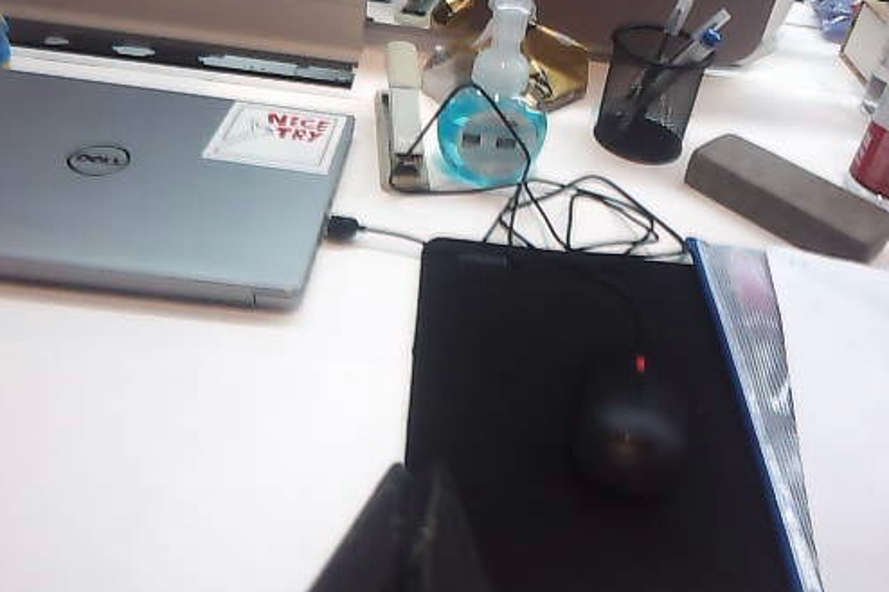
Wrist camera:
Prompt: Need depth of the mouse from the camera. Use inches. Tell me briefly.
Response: In camera coordinates, the mouse has a depth of 17.2 inches.

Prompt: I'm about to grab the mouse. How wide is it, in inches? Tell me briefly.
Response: A gripper closing on the mouse needs an opening of about 2.5 inches.

